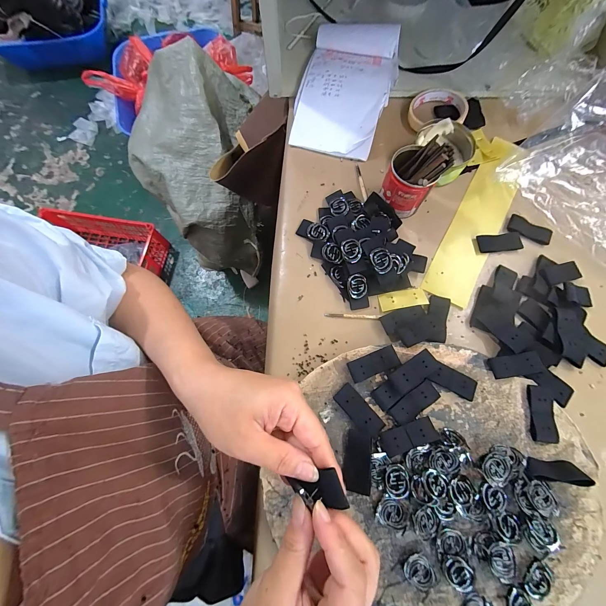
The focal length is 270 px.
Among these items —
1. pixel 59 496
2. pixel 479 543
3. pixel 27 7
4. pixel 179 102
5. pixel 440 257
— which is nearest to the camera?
pixel 59 496

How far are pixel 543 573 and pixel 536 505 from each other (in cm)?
6.3

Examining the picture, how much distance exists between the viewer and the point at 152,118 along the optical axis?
83.9 cm

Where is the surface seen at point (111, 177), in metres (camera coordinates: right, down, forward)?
(-0.959, -0.629, 1.346)

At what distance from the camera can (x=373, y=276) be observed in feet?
1.177

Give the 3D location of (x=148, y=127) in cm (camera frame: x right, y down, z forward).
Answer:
(-47.2, -53.8, 82.4)

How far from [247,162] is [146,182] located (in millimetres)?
456

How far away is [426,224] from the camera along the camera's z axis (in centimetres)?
40.2

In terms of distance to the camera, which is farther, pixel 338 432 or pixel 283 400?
pixel 338 432

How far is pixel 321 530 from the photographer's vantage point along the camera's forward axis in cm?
16.9

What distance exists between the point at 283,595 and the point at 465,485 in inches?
8.71

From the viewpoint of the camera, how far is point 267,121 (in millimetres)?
518

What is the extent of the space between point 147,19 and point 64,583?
9.503 ft

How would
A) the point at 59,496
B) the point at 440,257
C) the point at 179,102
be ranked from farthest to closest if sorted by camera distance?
the point at 179,102
the point at 440,257
the point at 59,496

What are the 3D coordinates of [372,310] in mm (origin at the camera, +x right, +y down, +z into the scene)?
(93, 10, 362)

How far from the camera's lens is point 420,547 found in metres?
0.279

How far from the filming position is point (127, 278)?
291mm

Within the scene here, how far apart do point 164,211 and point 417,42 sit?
1135 millimetres

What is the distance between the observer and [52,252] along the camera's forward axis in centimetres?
20.9

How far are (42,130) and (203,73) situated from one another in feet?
4.559

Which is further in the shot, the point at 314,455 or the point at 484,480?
the point at 484,480

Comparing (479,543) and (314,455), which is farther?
(479,543)

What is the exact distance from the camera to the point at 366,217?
37.6cm
